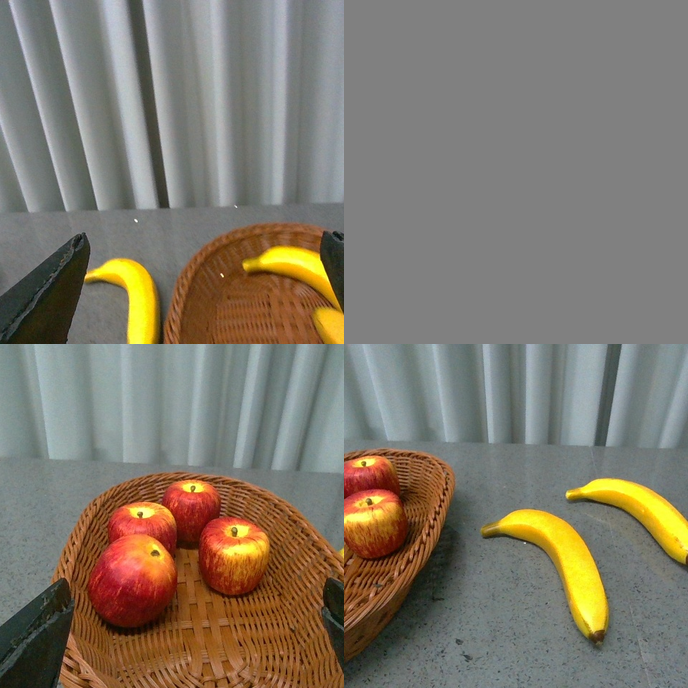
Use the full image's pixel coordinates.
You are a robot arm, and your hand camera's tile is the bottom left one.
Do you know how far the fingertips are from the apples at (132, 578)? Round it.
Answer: 0.13 m
